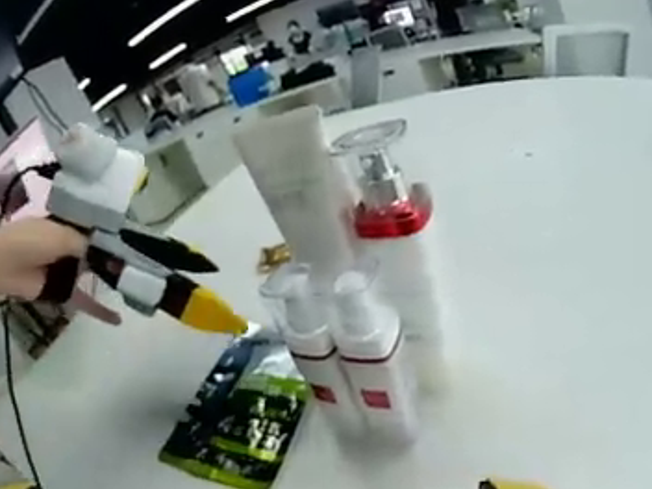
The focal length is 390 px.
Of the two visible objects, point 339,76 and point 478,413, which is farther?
point 339,76

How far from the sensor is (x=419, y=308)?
8.17 inches

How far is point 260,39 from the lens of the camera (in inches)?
196.70

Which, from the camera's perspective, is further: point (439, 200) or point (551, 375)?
point (439, 200)

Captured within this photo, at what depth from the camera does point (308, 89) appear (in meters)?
2.67

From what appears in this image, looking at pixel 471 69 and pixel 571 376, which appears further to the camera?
pixel 471 69

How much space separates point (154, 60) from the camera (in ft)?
15.11

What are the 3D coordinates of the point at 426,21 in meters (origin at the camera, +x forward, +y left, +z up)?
(4.132, -1.316, 2.741)

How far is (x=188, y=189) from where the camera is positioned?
12.666 ft

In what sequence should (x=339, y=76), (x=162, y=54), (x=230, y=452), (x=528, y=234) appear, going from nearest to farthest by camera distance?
(x=230, y=452), (x=528, y=234), (x=339, y=76), (x=162, y=54)

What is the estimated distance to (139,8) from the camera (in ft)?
12.61

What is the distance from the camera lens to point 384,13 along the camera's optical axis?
444.1 centimetres

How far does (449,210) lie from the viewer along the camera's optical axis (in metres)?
0.45

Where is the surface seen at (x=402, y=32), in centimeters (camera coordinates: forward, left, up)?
(361.7, -86.9, 221.7)

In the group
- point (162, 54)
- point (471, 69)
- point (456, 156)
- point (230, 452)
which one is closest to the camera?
point (230, 452)

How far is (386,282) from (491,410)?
108 millimetres

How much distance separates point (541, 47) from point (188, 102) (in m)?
3.92

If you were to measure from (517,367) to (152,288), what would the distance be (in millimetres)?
259

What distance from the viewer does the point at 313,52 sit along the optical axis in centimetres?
509.8

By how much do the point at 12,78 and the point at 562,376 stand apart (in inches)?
32.29

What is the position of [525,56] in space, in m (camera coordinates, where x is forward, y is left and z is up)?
(2.659, -1.666, 1.588)

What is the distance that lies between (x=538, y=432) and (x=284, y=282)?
171 mm

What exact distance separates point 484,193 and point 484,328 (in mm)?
226
